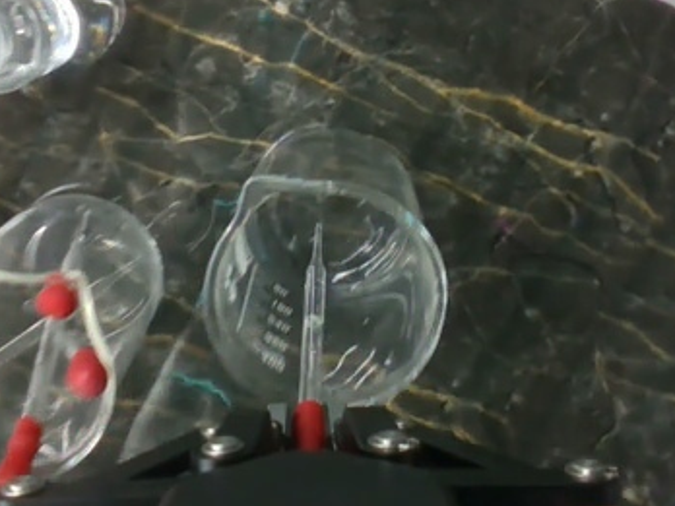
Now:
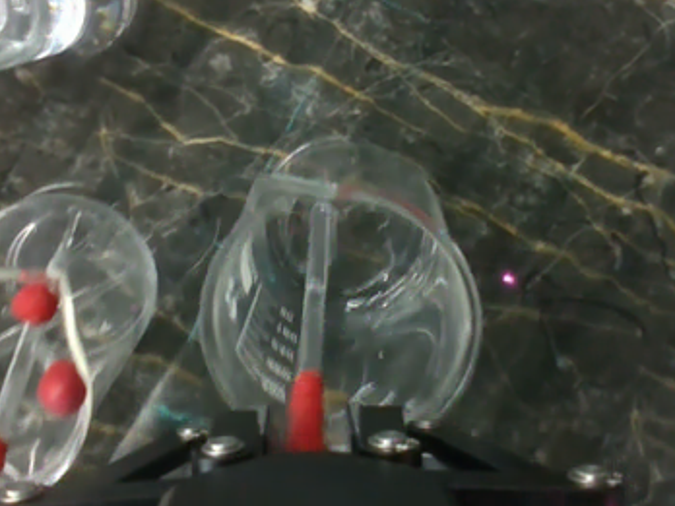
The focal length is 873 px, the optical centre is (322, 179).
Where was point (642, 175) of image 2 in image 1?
[591, 140]
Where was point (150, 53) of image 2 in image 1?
[141, 61]
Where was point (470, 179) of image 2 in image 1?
[437, 154]
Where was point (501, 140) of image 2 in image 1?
[462, 117]
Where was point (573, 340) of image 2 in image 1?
[537, 292]
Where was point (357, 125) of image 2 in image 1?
[333, 113]
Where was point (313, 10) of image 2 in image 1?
[285, 12]
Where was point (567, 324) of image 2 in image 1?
[534, 278]
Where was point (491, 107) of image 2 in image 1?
[452, 88]
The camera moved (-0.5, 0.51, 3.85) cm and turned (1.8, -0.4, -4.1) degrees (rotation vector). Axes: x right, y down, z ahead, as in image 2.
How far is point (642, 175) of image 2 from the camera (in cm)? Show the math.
Match in image 1: (591, 140)
Lens distortion: small
Without the rotation = (591, 140) rotated by (-1.8, 0.4, 4.1) degrees = (599, 187)
Parallax in x = 599 - 642 = -43 px
Pixels from centre = 599 - 322 = 277 px
Depth = (focal length * move right - pixels from centre * move ahead) / parallax = (873 * (-0.5) - 277 * 3.85) / (-43) = (-436.5 - 1066.45) / (-43) = -1502.95 / (-43) = 35.0 cm
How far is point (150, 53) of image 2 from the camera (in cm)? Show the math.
Match in image 1: (141, 61)
Lens distortion: small
Without the rotation = (141, 61) rotated by (-1.8, 0.4, 4.1) degrees = (156, 77)
Parallax in y = 77 - 53 = 24 px
Pixels from centre = 77 - 179 = -102 px
Depth = (focal length * move down - pixels from centre * move ahead) / parallax = (873 * 0.51 - (-102) * 3.85) / 24 = (445.23 - (-392.7)) / 24 = 837.93 / 24 = 34.9 cm
